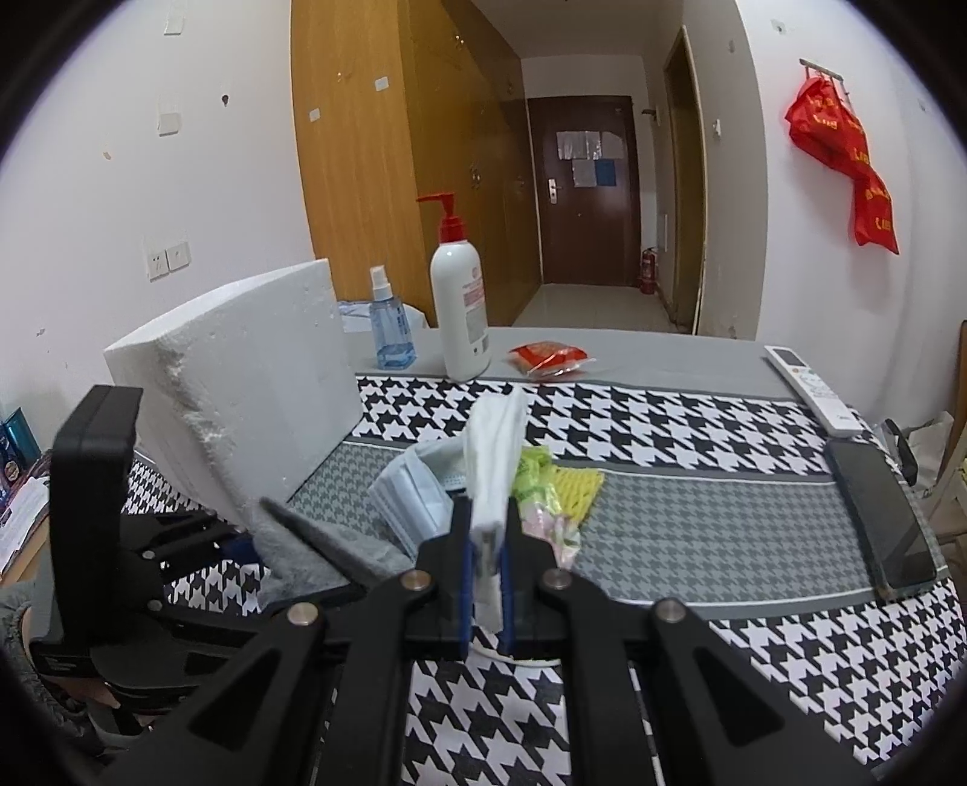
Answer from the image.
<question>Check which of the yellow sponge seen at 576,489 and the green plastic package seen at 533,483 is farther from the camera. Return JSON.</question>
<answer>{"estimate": "yellow sponge"}</answer>
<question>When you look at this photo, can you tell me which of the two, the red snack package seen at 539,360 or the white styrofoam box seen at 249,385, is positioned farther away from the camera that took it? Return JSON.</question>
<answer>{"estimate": "red snack package"}</answer>
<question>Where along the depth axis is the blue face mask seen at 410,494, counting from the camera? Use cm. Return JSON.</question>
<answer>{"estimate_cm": 19}</answer>
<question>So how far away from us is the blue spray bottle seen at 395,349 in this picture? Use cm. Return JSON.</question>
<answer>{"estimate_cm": 45}</answer>
